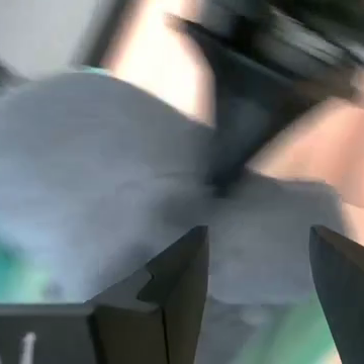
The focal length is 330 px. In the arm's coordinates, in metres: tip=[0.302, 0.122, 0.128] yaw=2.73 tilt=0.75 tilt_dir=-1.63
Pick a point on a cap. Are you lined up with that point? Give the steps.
Cap: pixel (87, 173)
Spot straight below the gripper: (306, 275)
Gap right in the picture ≈ -0.106 m
Gap up in the picture ≈ 0.050 m
Picture right, in the arm's axes = (cos(yaw), sin(yaw)) = (cos(2.73), sin(2.73)) = (-0.916, 0.400)
Picture up, in the arm's axes = (-sin(yaw), cos(yaw)) = (-0.400, -0.916)
Move = gap right * picture right + gap up * picture up = -0.106 * (-0.916, 0.400) + 0.050 * (-0.400, -0.916) = (0.077, -0.088) m
Target = tip + move = (0.302, 0.122) + (0.077, -0.088) = (0.379, 0.034) m
Length of the move = sqrt(0.077^2 + (-0.088)^2) = 0.117 m
Lined up (within 0.02 m)? 0.117 >= 0.02, so no
